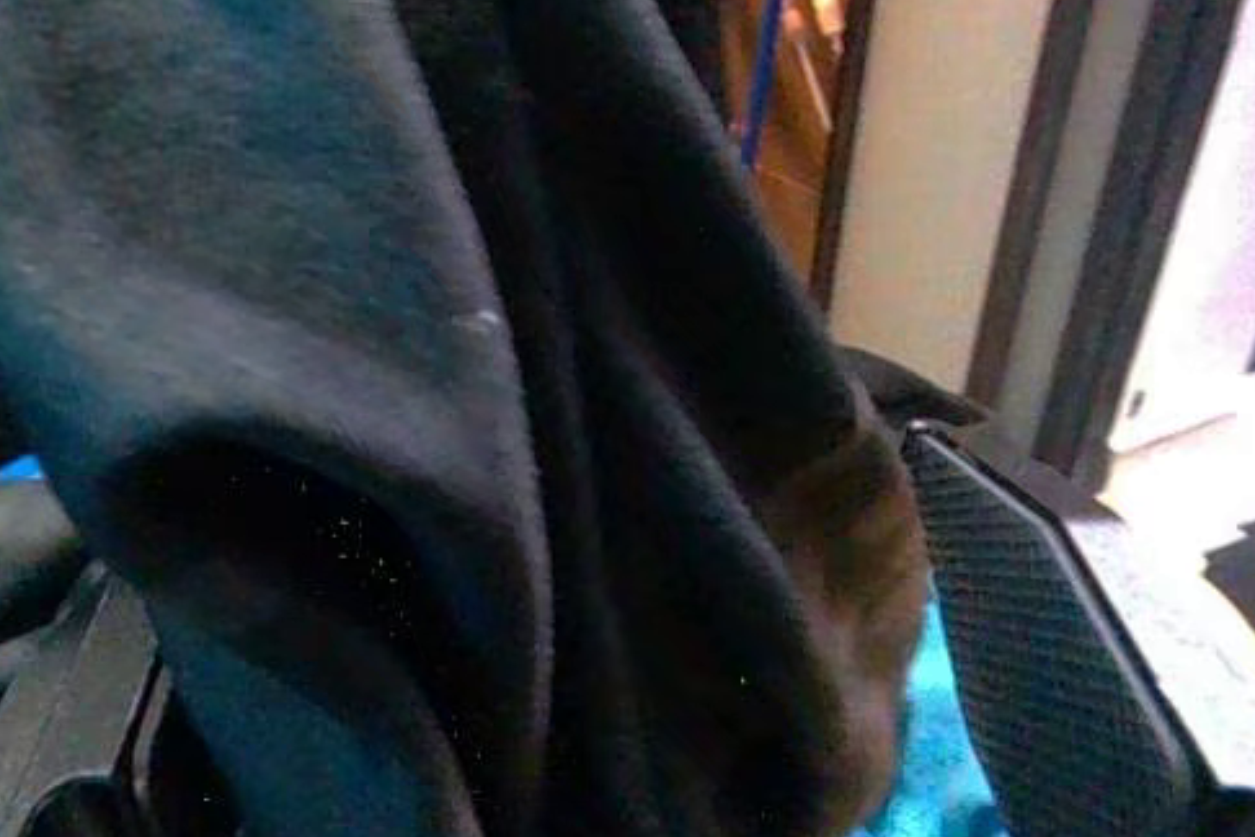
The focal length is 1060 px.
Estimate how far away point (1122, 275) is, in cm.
86.9
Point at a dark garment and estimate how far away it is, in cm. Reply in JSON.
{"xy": [313, 277], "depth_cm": 6.1}
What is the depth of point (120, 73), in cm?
6.4
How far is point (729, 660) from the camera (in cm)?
8.1
